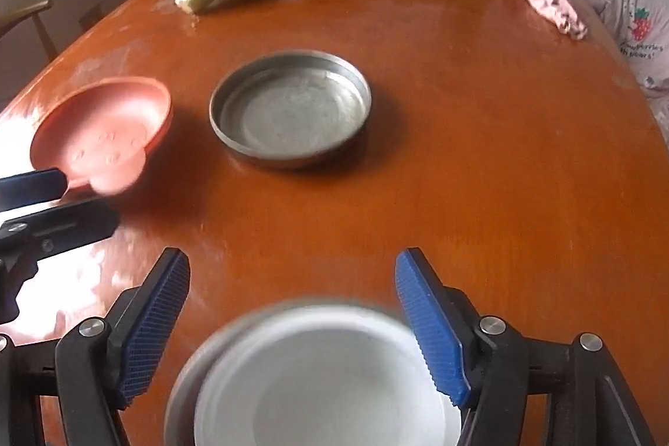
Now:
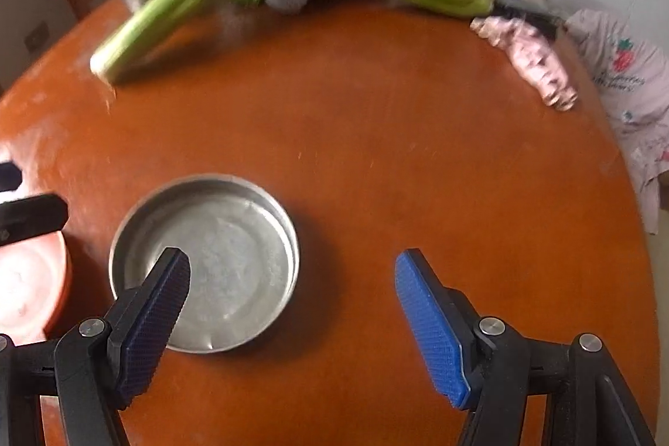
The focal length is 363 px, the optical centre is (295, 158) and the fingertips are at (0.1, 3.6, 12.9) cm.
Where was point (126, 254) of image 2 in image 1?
[221, 108]
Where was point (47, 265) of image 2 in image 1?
[145, 119]
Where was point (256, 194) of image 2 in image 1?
[331, 63]
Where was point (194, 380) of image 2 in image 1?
[281, 190]
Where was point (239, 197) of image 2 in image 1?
[316, 69]
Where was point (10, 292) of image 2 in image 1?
[102, 148]
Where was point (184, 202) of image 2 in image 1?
[269, 74]
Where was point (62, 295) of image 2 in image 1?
[162, 130]
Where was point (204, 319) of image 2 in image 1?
[290, 146]
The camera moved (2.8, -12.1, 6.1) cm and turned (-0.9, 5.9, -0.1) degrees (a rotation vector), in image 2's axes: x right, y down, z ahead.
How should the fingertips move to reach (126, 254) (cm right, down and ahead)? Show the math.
Match in image 1: (221, 108)
Lens distortion: too large to triangulate
Estimated depth ≈ 23.9 cm
Right of the camera ≈ -12.4 cm
Down from the camera ≈ 7.1 cm
From the fingertips = (right, down, depth) - fingertips = (-12.4, 7.1, 23.9) - (0.1, 3.6, 12.9) = (-12.5, 3.5, 11.0) cm
Would the fingertips close on that exact spot? no
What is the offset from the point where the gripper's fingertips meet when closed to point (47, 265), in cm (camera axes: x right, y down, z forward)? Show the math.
Match in image 1: (145, 119)
Lens distortion: too large to triangulate
Estimated depth ≈ 22.2 cm
Right of the camera ≈ -19.0 cm
Down from the camera ≈ 8.2 cm
From the fingertips = (right, down, depth) - fingertips = (-19.0, 8.2, 22.2) - (0.1, 3.6, 12.9) = (-19.1, 4.6, 9.3) cm
Would the fingertips close on that exact spot? no
